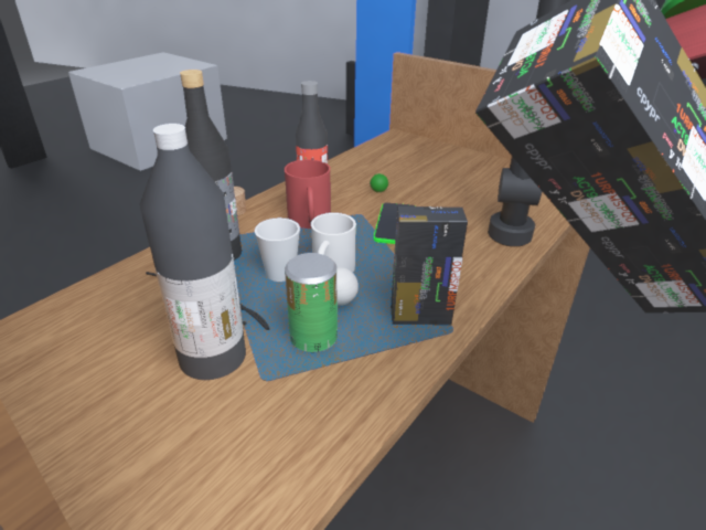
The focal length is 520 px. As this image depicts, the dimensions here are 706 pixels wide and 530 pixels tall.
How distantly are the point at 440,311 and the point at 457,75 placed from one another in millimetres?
735

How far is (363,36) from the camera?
226.8cm

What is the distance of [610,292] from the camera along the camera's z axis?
2.141 metres

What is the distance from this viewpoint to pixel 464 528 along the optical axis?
4.319ft

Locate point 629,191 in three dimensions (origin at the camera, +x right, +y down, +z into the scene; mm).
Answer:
(155, -41, 292)

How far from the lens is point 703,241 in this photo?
29.7 cm

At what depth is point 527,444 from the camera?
5.005ft

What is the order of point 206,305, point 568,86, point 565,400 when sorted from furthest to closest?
point 565,400, point 206,305, point 568,86

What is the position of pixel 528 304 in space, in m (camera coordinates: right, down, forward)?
(0.475, 0.106, 1.408)

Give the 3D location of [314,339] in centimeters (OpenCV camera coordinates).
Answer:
(-5.0, 9.7, 68.2)

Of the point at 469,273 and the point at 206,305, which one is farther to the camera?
the point at 469,273

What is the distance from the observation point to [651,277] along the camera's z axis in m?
0.344

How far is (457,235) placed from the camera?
2.180 feet

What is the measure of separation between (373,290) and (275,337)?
17.7 centimetres

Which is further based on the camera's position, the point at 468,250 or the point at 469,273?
the point at 468,250

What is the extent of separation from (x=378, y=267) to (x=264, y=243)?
0.650ft

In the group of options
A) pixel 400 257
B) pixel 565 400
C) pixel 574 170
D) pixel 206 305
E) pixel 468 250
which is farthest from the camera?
pixel 565 400

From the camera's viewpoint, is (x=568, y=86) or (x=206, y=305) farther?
(x=206, y=305)

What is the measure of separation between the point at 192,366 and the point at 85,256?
1.940 m

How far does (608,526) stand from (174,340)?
4.082ft

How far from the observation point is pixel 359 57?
2.330 meters

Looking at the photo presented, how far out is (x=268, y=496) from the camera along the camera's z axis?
0.531 m
